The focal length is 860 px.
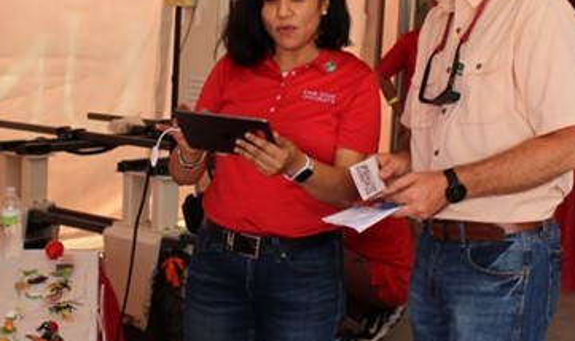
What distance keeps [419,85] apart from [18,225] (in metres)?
1.19

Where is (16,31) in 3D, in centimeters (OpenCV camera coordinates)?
(-136, -70, 433)

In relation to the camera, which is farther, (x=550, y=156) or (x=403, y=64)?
(x=403, y=64)

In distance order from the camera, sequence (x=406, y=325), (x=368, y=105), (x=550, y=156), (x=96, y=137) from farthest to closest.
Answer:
1. (x=406, y=325)
2. (x=96, y=137)
3. (x=368, y=105)
4. (x=550, y=156)

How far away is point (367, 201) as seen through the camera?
5.07 ft

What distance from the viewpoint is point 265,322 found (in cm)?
183

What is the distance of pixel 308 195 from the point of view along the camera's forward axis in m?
1.78

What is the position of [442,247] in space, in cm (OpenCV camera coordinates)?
(30, 15, 166)

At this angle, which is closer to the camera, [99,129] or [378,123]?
[378,123]

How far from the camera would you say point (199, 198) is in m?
2.49

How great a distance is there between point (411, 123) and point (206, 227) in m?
0.50

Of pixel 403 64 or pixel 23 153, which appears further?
pixel 403 64

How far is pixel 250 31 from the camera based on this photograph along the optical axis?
185 centimetres

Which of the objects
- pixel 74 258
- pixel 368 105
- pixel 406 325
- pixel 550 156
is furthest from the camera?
pixel 406 325

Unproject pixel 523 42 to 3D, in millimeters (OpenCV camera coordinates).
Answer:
(422, -230, 1523)

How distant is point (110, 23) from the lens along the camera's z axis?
4724 millimetres

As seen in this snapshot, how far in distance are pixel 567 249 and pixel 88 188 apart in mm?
2664

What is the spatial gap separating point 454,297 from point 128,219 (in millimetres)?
2055

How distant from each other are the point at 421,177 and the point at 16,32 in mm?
3335

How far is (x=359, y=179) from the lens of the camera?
1.52 metres

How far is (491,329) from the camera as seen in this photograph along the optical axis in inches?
62.0

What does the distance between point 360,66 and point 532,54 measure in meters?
0.44

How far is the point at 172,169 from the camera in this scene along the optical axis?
1989 millimetres
